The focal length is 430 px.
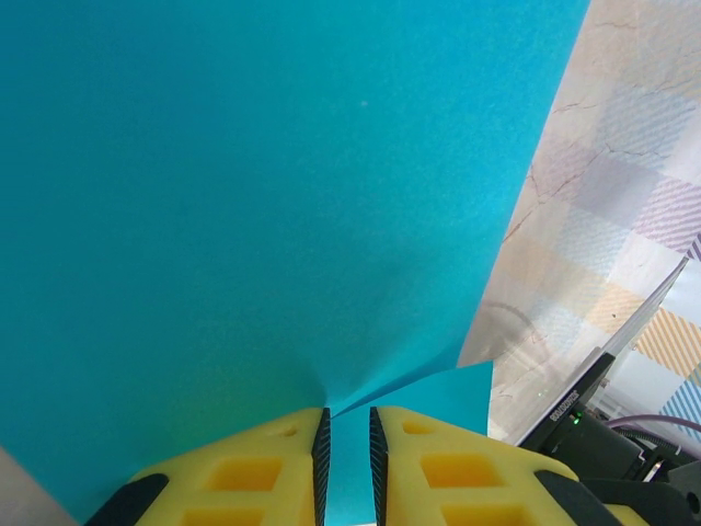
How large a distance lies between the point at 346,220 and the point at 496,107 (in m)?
0.036

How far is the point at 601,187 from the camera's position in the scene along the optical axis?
14.8 centimetres

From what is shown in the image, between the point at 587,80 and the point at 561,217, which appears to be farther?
the point at 561,217

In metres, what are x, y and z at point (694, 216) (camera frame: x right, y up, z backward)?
(0.295, 0.040, -0.358)

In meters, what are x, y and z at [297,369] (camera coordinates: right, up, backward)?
(-0.008, -0.019, -0.078)

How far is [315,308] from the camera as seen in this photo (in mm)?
72

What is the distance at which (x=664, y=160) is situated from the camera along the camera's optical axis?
0.189 meters

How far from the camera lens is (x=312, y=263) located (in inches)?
2.59

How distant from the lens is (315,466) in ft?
0.236

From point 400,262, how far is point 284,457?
39mm

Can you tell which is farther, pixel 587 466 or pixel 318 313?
pixel 587 466

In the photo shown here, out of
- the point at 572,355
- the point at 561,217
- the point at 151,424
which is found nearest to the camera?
the point at 151,424

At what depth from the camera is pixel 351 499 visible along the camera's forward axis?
0.429 ft

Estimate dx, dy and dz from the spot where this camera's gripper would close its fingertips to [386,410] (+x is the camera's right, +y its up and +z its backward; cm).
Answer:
(0.7, 0.7, 0.9)

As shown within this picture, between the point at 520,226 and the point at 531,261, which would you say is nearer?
the point at 520,226

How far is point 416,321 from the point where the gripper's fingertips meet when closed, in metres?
0.028

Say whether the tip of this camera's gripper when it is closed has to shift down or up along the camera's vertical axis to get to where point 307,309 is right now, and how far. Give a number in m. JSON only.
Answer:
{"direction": "up", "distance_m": 0.028}

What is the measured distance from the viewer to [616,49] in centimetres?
10.1

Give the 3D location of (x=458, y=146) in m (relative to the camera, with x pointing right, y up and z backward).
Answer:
(0.020, 0.021, -0.075)

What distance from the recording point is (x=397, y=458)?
0.215ft

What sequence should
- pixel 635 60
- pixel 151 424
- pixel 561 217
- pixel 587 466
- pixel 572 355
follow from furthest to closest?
pixel 587 466
pixel 572 355
pixel 561 217
pixel 635 60
pixel 151 424

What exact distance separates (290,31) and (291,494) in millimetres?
56

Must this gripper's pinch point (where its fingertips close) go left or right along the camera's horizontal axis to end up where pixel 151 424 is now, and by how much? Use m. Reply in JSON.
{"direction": "left", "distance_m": 0.029}

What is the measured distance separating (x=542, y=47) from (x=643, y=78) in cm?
7.0

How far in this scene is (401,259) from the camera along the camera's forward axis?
3.20 inches

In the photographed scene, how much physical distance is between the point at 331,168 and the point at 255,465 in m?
0.048

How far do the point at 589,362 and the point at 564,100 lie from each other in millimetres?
358
